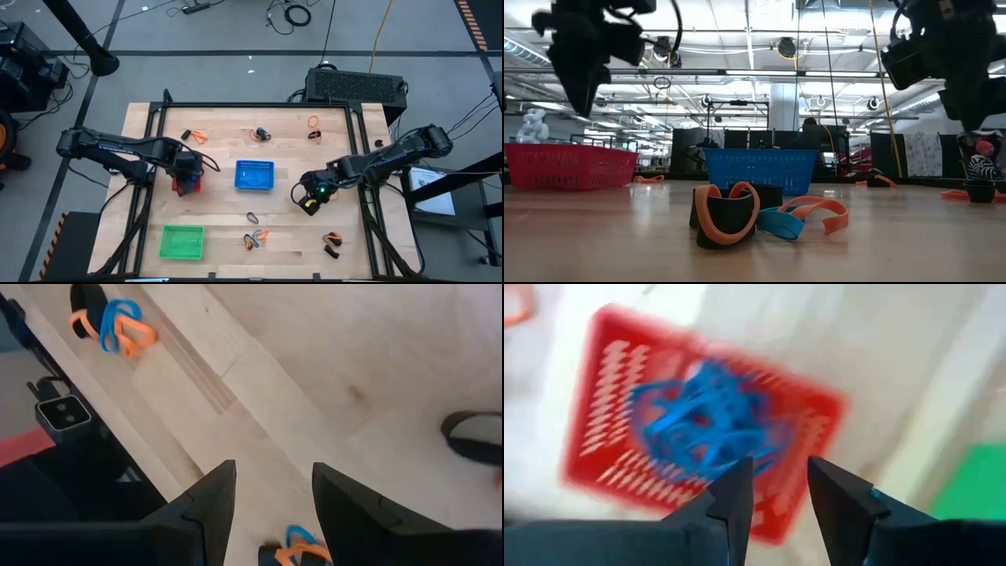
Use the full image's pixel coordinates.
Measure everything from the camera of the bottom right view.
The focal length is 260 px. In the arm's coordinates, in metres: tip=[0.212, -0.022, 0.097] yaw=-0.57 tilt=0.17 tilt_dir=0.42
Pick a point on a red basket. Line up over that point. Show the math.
Red basket: pixel (607, 386)
Where the gripper would land: (759, 426)
Gap right in the picture ≈ -0.102 m
Gap up in the picture ≈ 0.035 m
Picture right, in the arm's axes = (cos(yaw), sin(yaw)) = (cos(-0.57), sin(-0.57)) = (0.842, -0.540)
Picture up, in the arm's axes = (-sin(yaw), cos(yaw)) = (0.540, 0.842)
Move = gap right · picture right + gap up · picture up = -0.102 · (0.842, -0.540) + 0.035 · (0.540, 0.842) = (-0.067, 0.085) m
Goal = tip + move = (0.212, -0.022) + (-0.067, 0.085) = (0.145, 0.063) m
Length of the move = √((-0.067)² + 0.085²) = 0.108 m
Lined up to begin with (within 0.02 m)? 0.108 ≥ 0.02, so no
